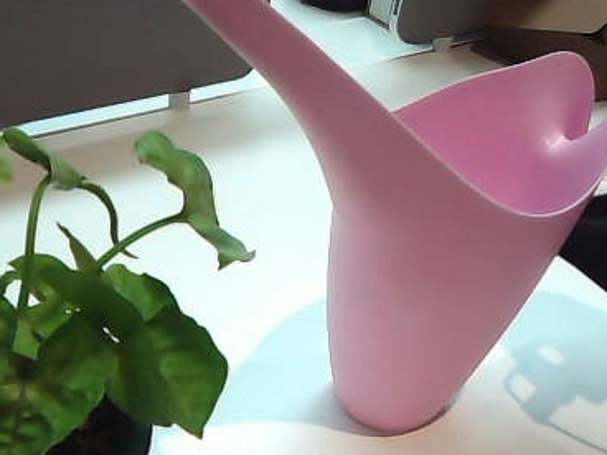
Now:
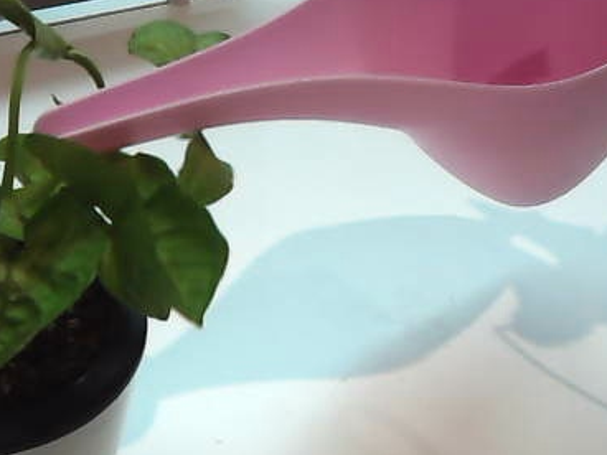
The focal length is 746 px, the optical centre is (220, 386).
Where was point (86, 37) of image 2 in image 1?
[94, 143]
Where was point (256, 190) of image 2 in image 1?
[256, 284]
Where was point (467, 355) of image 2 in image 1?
[465, 441]
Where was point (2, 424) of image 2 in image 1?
out of view
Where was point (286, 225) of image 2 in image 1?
[285, 316]
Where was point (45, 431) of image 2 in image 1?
out of view
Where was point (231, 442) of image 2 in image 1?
out of view
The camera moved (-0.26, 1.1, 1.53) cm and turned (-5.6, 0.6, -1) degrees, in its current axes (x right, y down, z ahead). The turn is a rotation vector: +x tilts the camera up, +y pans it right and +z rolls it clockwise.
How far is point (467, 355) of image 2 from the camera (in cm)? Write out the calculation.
In image 1: (465, 441)
Lens distortion: small
Corrected for the turn = (465, 441) rotated by (5.6, -0.6, 1) degrees = (455, 372)
Shift in y = 372 − 355 = 17 px
Pixels from centre = 372 − 386 = -14 px
Depth = (focal length × move down − pixels from centre × move ahead) / shift = (746 × 1.1 − (-14) × 1.53) / 17 = (820.6 − (-21.42)) / 17 = 842.02 / 17 = 49.5 cm
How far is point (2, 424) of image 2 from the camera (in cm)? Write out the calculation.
In image 1: out of view, so can't triangulate
Depth by eye ≈ 27.7 cm
